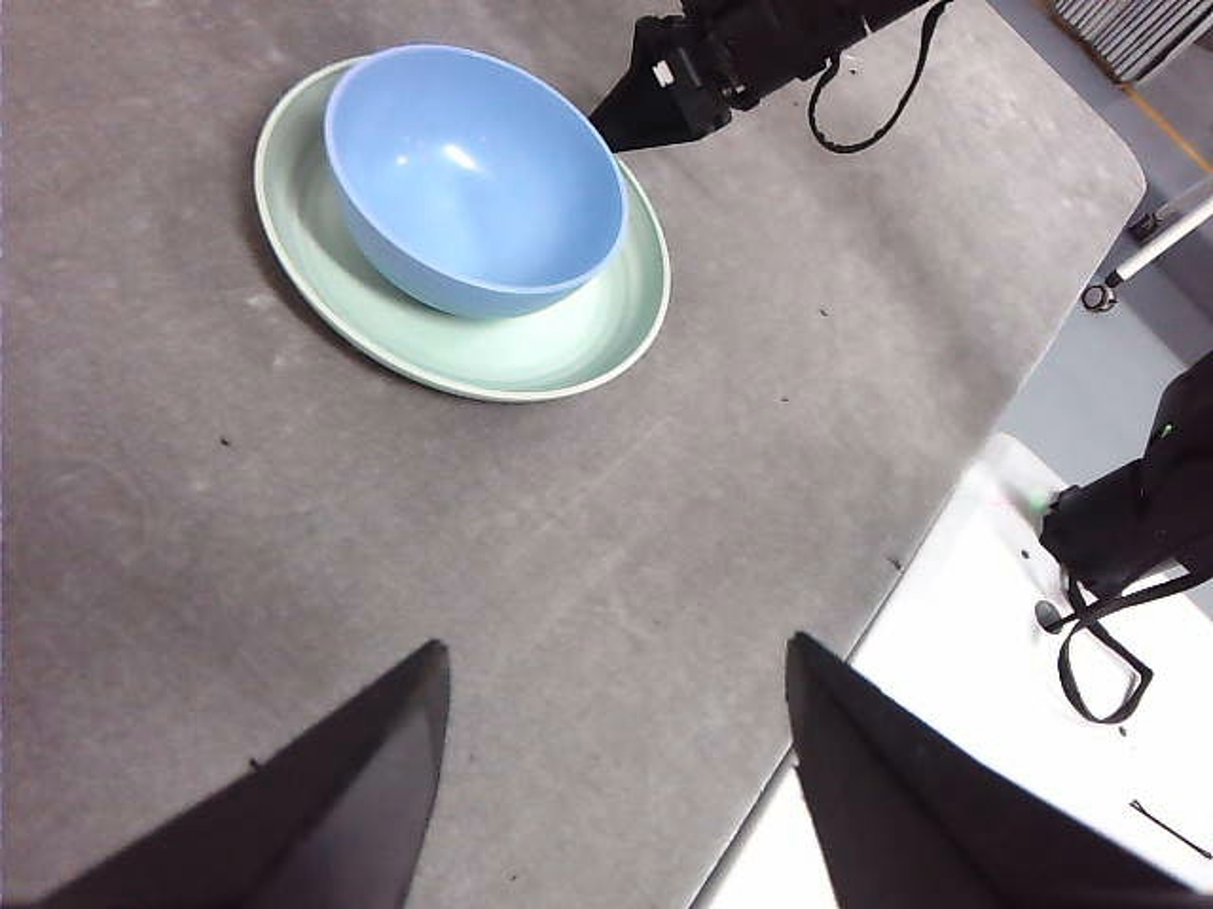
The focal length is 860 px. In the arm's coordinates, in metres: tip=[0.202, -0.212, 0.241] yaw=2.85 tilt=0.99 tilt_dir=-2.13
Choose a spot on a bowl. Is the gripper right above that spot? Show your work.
Bowl: at (474, 180)
Where the gripper would land: (390, 872)
Offset right in the image ≈ -0.005 m (as if seen from straight overhead; perspective puts the point's pixel right of the landing spot)
Offset up in the image ≈ 0.320 m
Image right, in the arm's axes = (cos(yaw), sin(yaw)) = (cos(2.85), sin(2.85)) = (-0.958, 0.287)
Image up, in the arm's axes = (-sin(yaw), cos(yaw)) = (-0.287, -0.958)
Move = offset right · image right + offset up · image up = -0.005 · (-0.958, 0.287) + 0.320 · (-0.287, -0.958) = (-0.087, -0.308) m
Target = tip + move = (0.202, -0.212) + (-0.087, -0.308) = (0.115, -0.520) m
Length of the move = √((-0.087)² + (-0.308)²) = 0.320 m
Lined up (within 0.02 m)? 0.320 ≥ 0.02, so no
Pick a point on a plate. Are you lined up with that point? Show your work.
Plate: at (571, 353)
Where the gripper would land: (390, 872)
Offset right in the image ≈ 0.054 m
Offset up in the image ≈ 0.232 m
Image right, in the arm's axes = (cos(yaw), sin(yaw)) = (cos(2.85), sin(2.85)) = (-0.958, 0.287)
Image up, in the arm's axes = (-sin(yaw), cos(yaw)) = (-0.287, -0.958)
Move = offset right · image right + offset up · image up = 0.054 · (-0.958, 0.287) + 0.232 · (-0.287, -0.958) = (-0.118, -0.207) m
Target = tip + move = (0.202, -0.212) + (-0.118, -0.207) = (0.084, -0.419) m
Length of the move = √((-0.118)² + (-0.207)²) = 0.238 m
Lined up (within 0.02 m)? 0.238 ≥ 0.02, so no
